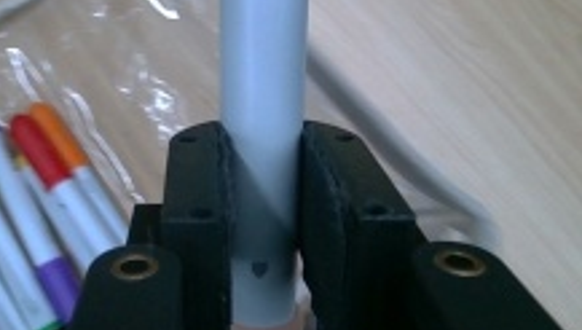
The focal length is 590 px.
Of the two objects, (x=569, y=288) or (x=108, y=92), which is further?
(x=569, y=288)

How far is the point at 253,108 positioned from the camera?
0.103 m

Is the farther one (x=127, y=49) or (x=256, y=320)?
(x=127, y=49)

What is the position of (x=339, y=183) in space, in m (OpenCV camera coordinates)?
(0.007, 0.003, 0.089)

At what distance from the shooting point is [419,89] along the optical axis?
0.379 m

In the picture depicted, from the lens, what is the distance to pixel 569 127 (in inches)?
15.52

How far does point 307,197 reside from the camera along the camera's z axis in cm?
10.5

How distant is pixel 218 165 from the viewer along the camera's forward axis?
0.093 metres

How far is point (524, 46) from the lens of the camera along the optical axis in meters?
0.399

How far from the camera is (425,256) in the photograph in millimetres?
78

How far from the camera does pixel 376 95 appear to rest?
372 mm

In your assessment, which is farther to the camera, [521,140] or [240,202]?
[521,140]

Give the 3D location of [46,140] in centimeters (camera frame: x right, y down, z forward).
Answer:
(-13.6, -1.3, 30.9)

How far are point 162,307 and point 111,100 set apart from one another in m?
0.294

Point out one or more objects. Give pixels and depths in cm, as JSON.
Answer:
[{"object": "peach-capped marker", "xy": [261, 9], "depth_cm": 9.5}]

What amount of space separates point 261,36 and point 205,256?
4.0cm

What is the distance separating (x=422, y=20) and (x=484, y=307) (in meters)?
0.345

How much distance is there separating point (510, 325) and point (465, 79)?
0.340 m
